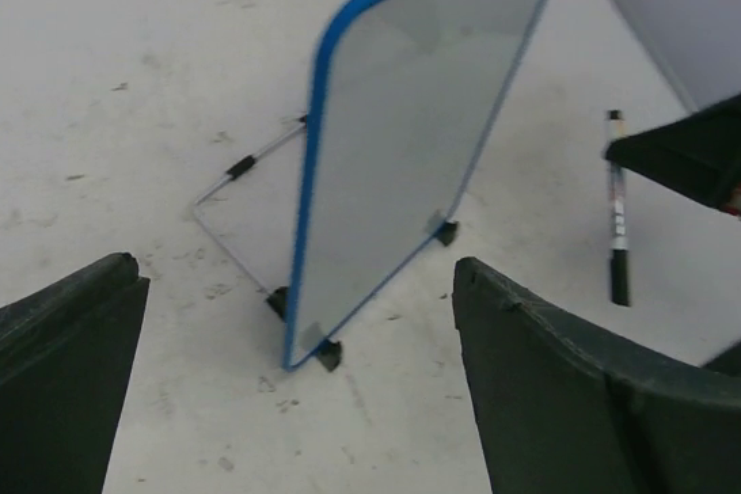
The remaining forward travel before the fingers are even with the marker at [615, 198] is 194mm.
The off-center distance of the marker at [615, 198] from the gripper centerline is 224mm right.
